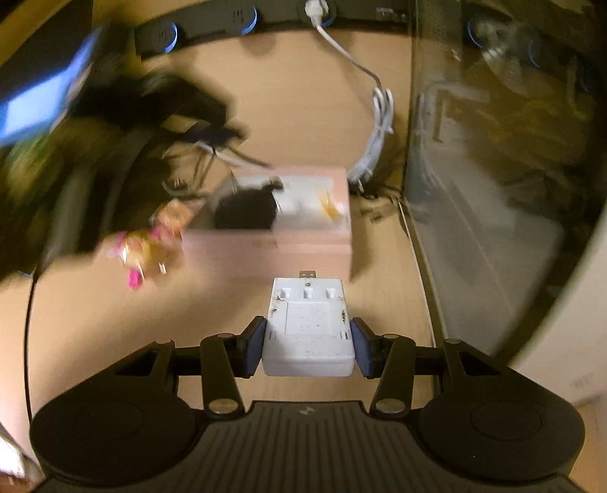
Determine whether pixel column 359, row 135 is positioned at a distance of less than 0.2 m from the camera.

No.

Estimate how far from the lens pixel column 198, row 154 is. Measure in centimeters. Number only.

50.2

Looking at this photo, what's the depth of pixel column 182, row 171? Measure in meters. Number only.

0.528

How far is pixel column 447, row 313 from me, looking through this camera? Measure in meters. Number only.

0.218

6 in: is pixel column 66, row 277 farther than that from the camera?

Yes.

